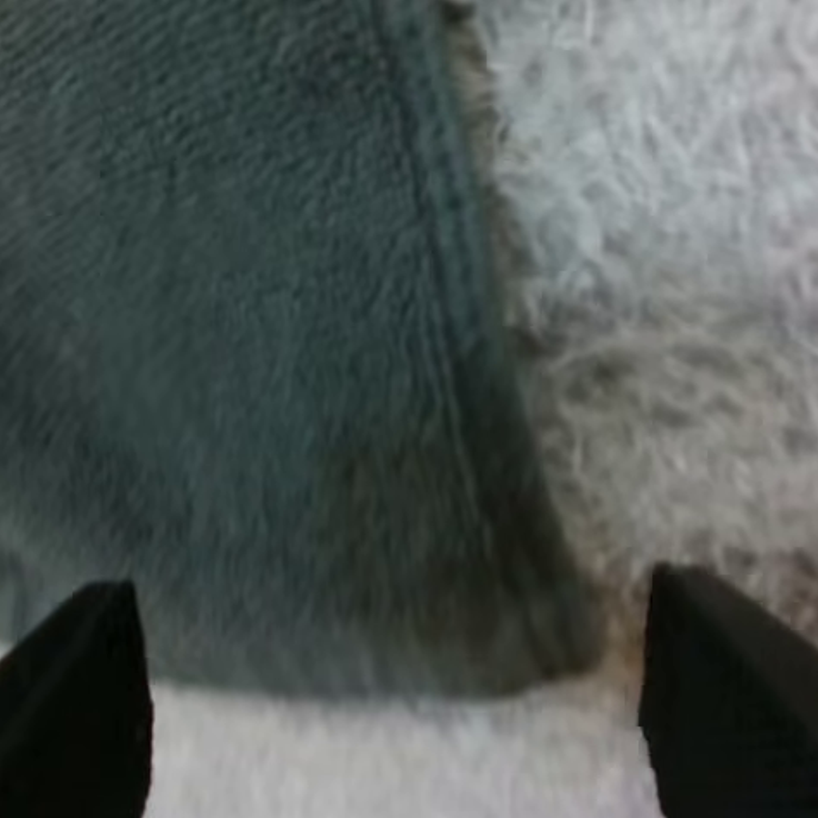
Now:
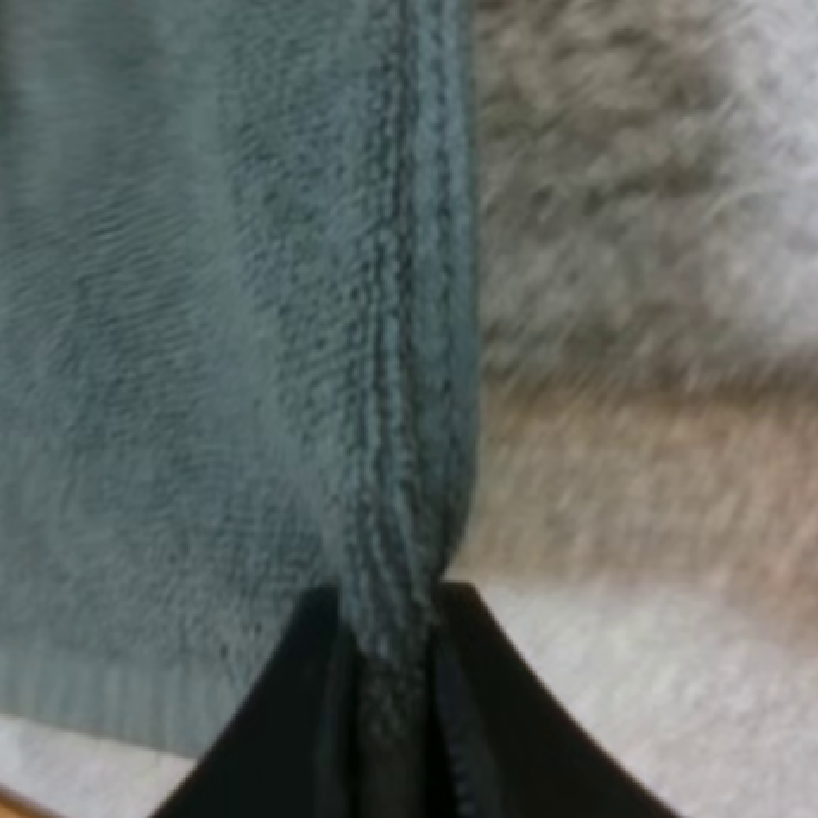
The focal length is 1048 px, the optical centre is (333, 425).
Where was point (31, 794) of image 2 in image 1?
out of view
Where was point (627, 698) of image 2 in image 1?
out of view
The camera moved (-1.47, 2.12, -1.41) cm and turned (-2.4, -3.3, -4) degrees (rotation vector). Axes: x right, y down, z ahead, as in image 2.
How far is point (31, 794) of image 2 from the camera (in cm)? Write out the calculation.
Same point in image 1: out of view, so can't triangulate
Estimated depth: about 33.4 cm
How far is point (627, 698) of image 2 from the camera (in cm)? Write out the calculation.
Same point in image 1: out of view, so can't triangulate
Estimated depth: about 17.3 cm
